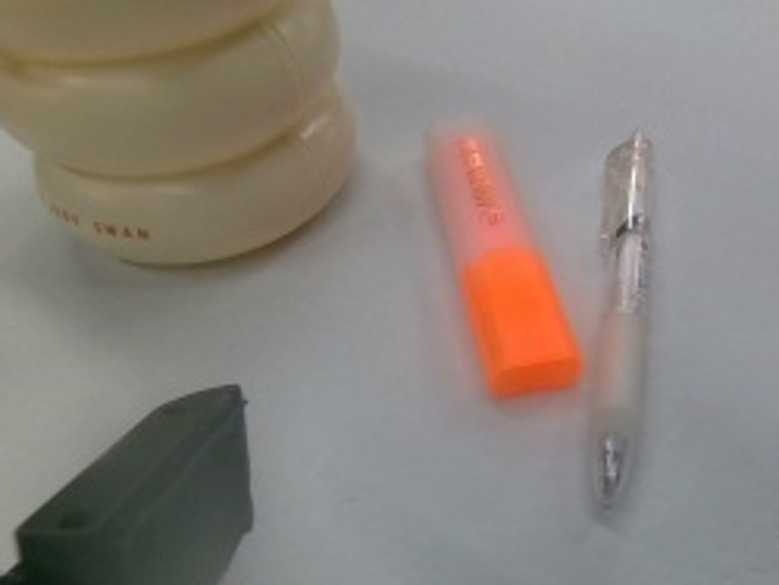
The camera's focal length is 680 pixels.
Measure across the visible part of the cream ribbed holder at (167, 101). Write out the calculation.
True size ≈ 9.5 cm
Opposite edges: (10, 132), (351, 132)
Size in pixels = 351 - 10 = 341 px
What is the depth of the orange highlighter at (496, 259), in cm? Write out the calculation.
True size ≈ 2.1 cm
Opposite edges: (459, 270), (532, 250)
Size in pixels = sqrt((532 - 459)^2 + (270 - 250)^2) = 76 px
Distance from the camera = focal length * true size / size in pixels = 680 * 2.1 / 76 = 18.8 cm
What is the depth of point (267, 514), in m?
0.155
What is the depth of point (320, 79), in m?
0.197
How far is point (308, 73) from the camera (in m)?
0.189
